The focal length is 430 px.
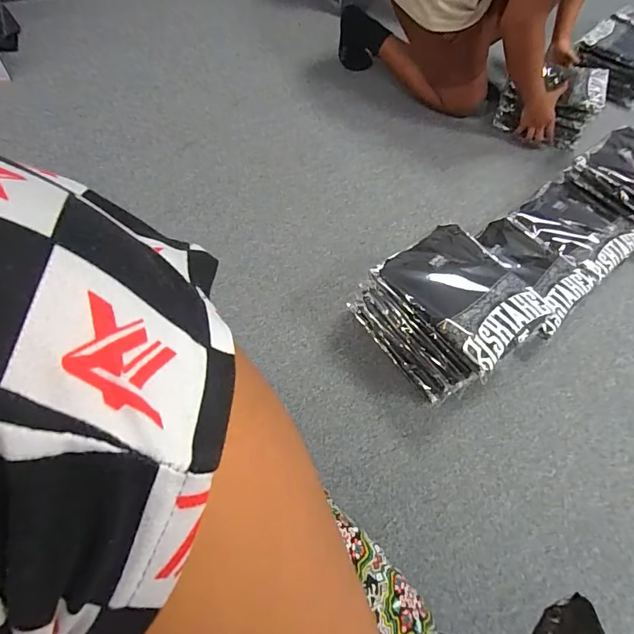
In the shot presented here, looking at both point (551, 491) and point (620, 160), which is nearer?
point (551, 491)

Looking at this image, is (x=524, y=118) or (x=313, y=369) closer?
(x=313, y=369)

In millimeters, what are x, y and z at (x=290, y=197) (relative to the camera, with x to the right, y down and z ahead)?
(-71, -329, 1172)

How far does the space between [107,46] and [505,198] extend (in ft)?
4.32

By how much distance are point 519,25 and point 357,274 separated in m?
0.76

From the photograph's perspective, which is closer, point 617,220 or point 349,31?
point 617,220

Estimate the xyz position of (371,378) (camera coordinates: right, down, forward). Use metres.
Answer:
(0.117, 0.134, 0.925)

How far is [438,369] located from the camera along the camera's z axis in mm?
831

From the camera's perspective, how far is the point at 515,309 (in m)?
0.79

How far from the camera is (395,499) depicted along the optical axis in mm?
814

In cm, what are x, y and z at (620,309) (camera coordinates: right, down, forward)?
(75.3, -1.9, 106.0)

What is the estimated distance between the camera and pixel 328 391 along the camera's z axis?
0.91 metres

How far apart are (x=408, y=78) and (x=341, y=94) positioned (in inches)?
9.07

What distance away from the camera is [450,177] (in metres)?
1.25

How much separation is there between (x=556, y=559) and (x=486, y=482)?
16.6cm

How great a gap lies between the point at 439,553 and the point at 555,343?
21.70 inches

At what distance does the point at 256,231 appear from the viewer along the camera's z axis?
109.9 centimetres

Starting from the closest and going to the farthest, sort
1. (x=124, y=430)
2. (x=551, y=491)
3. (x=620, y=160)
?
(x=124, y=430) → (x=551, y=491) → (x=620, y=160)

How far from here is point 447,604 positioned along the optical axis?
2.414 ft

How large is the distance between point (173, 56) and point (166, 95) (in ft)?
0.51

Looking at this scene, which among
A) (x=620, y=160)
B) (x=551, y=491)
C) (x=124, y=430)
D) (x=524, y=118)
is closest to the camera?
(x=124, y=430)

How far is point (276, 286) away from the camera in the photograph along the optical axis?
102.2cm

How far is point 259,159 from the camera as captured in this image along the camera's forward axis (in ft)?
3.96
